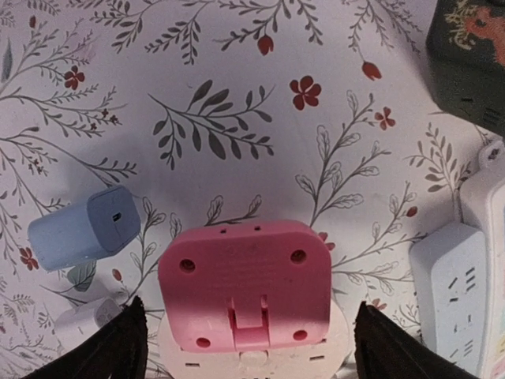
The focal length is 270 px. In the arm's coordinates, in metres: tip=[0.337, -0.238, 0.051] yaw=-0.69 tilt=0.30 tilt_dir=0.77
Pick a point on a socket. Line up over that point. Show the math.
Socket: at (447, 260)
Spot straight below the gripper: (251, 320)
Offset right in the picture ≈ 0.105 m
Offset up in the picture ≈ 0.008 m
Picture right, in the arm's axes = (cos(yaw), sin(yaw)) = (cos(-0.69), sin(-0.69)) = (0.771, -0.637)
Picture up, in the arm's axes = (-sin(yaw), cos(yaw)) = (0.637, 0.771)
Move = offset right * picture right + offset up * picture up = 0.105 * (0.771, -0.637) + 0.008 * (0.637, 0.771) = (0.086, -0.061) m
New position = tip + move = (0.337, -0.238) + (0.086, -0.061) = (0.423, -0.299) m
Distance to move = sqrt(0.086^2 + (-0.061)^2) = 0.105 m
Lined up already (within 0.02 m)? 0.105 >= 0.02, so no
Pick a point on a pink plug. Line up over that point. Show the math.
Pink plug: at (246, 287)
Spot straight below the gripper: (251, 320)
Offset right in the picture ≈ -0.002 m
Offset up in the picture ≈ 0.015 m
Picture right, in the arm's axes = (cos(yaw), sin(yaw)) = (cos(-0.69), sin(-0.69)) = (0.771, -0.637)
Picture up, in the arm's axes = (-sin(yaw), cos(yaw)) = (0.637, 0.771)
Move = offset right * picture right + offset up * picture up = -0.002 * (0.771, -0.637) + 0.015 * (0.637, 0.771) = (0.008, 0.013) m
New position = tip + move = (0.337, -0.238) + (0.008, 0.013) = (0.345, -0.225) m
Distance to move = sqrt(0.008^2 + 0.013^2) = 0.015 m
Lined up already (within 0.02 m)? 0.015 < 0.02, so yes
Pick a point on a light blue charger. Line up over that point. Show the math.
Light blue charger: at (91, 229)
Spot straight below the gripper: (251, 320)
Offset right in the picture ≈ -0.063 m
Offset up in the picture ≈ 0.035 m
Picture right, in the arm's axes = (cos(yaw), sin(yaw)) = (cos(-0.69), sin(-0.69)) = (0.771, -0.637)
Picture up, in the arm's axes = (-sin(yaw), cos(yaw)) = (0.637, 0.771)
Move = offset right * picture right + offset up * picture up = -0.063 * (0.771, -0.637) + 0.035 * (0.637, 0.771) = (-0.026, 0.067) m
New position = tip + move = (0.337, -0.238) + (-0.026, 0.067) = (0.311, -0.171) m
Distance to move = sqrt((-0.026)^2 + 0.067^2) = 0.072 m
Lined up already (within 0.02 m)? 0.072 >= 0.02, so no
